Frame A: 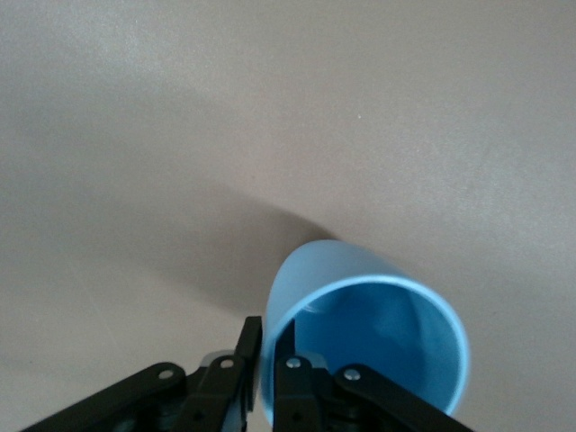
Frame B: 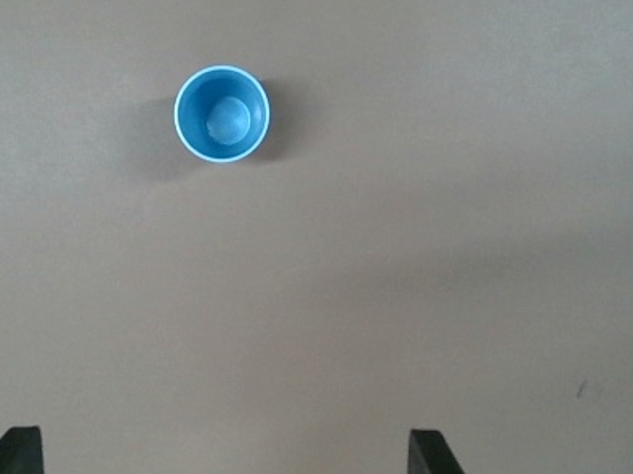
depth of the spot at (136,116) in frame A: 0.20 m
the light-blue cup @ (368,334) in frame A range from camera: 0.20 m
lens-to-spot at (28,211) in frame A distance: 0.21 m
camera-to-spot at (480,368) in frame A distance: 0.23 m
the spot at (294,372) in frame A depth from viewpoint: 0.11 m
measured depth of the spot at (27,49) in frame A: 0.19 m
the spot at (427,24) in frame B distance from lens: 0.61 m
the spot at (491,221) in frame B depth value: 0.65 m
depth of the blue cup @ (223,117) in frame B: 0.59 m
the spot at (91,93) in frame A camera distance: 0.20 m
